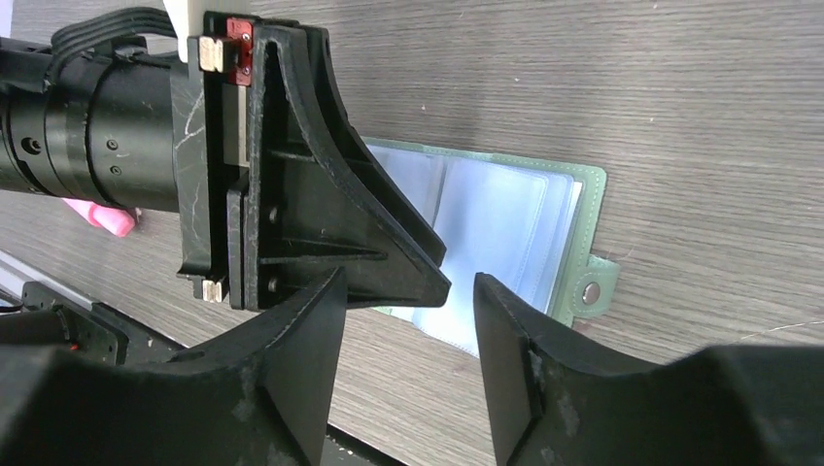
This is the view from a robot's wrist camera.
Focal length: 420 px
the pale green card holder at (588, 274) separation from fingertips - 4.2 in.
